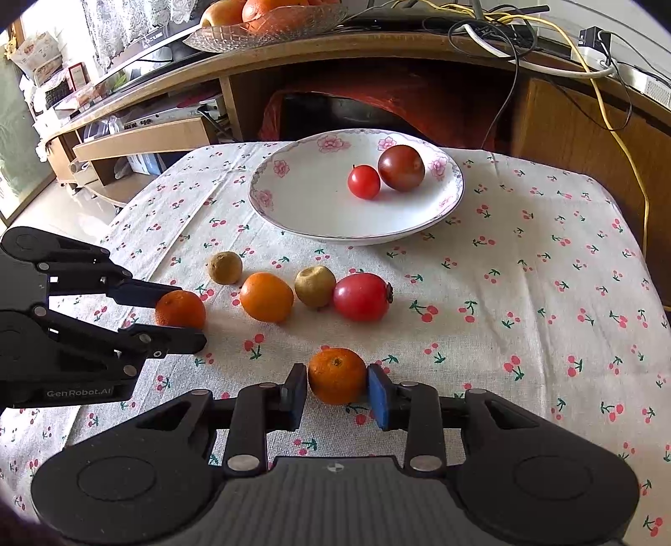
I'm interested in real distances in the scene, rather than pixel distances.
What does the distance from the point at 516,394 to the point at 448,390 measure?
41mm

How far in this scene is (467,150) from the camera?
29.9cm

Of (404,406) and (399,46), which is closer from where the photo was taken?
(404,406)

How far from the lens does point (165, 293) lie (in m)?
0.187

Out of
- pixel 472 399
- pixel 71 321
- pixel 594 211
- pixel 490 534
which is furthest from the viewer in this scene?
pixel 594 211

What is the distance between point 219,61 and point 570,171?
46.1cm

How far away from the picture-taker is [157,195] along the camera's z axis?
324 millimetres

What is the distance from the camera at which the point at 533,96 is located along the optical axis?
23.6 cm

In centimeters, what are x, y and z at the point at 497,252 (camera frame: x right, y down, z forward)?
(12.3, -3.3, 21.6)

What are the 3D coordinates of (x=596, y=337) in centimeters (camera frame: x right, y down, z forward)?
(17.5, 2.8, 15.6)

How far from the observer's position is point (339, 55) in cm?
28.4

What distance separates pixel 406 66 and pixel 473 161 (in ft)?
0.759

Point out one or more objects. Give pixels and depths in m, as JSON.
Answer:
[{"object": "dark tomato", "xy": [401, 168], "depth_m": 0.241}, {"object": "small red tomato", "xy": [364, 182], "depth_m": 0.247}]

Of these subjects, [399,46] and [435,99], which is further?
[435,99]

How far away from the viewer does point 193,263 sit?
240 mm

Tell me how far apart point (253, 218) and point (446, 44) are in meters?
0.271

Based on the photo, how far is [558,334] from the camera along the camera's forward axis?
165 millimetres

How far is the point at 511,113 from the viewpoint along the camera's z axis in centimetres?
36.8
